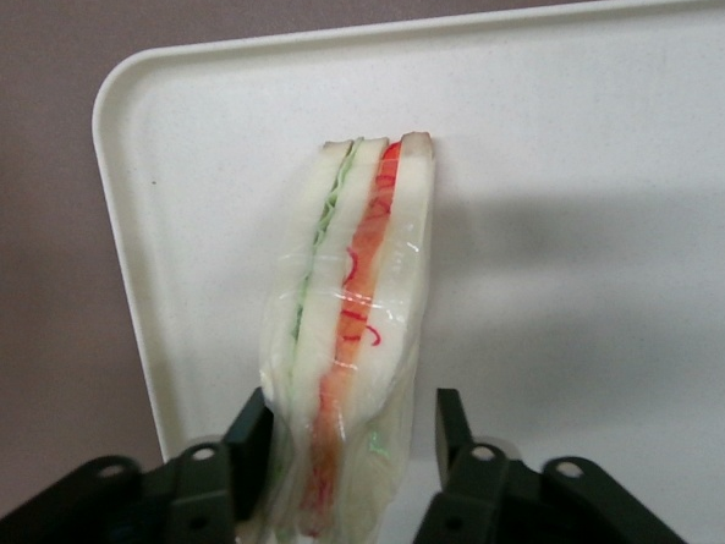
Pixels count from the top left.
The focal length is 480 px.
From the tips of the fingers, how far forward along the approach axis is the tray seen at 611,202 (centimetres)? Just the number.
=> 4.6
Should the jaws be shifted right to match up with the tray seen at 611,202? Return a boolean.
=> true
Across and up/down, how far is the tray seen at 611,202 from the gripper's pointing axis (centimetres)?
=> 10.4 to the right and 6.9 up
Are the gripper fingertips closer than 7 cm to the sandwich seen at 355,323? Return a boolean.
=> true
